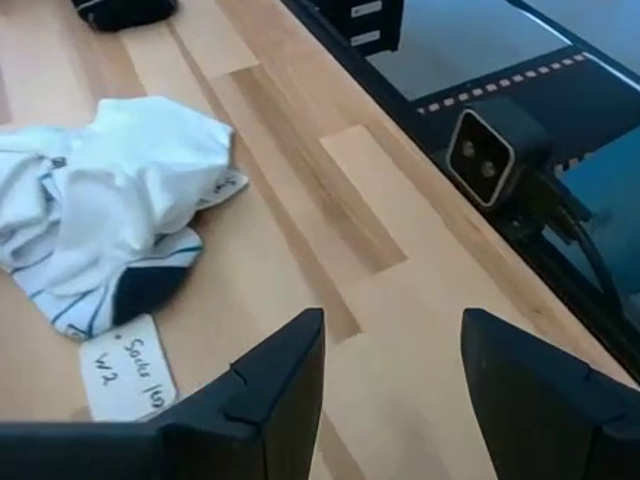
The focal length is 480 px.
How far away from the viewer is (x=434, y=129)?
0.313 meters

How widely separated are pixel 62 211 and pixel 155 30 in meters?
0.234

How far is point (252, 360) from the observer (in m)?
0.079

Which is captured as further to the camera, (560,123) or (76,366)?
(560,123)

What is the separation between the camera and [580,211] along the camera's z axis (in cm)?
22.6

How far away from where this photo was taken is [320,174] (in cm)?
29.5

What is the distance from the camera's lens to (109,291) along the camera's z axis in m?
0.233

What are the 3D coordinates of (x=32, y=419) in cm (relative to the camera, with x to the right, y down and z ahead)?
(-12.5, 7.8, 21.1)

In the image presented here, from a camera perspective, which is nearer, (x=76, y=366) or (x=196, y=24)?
(x=76, y=366)

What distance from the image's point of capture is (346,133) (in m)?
0.317

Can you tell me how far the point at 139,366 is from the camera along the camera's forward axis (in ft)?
0.730

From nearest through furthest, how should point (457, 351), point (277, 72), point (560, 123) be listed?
point (457, 351) < point (277, 72) < point (560, 123)

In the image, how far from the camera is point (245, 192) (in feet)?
0.947

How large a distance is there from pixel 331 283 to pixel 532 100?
5.213ft

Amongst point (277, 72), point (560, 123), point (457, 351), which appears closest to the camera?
point (457, 351)

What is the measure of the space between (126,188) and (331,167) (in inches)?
4.75

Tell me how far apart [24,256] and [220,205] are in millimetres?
103

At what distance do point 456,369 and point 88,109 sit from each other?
301mm

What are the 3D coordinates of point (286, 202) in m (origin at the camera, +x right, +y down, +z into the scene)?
(-0.019, -0.022, 0.281)

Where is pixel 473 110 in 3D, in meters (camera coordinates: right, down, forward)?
(0.080, -0.068, 0.244)

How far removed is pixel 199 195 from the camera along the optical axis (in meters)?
0.259

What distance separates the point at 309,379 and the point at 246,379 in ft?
0.065

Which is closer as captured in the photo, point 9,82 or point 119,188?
point 119,188
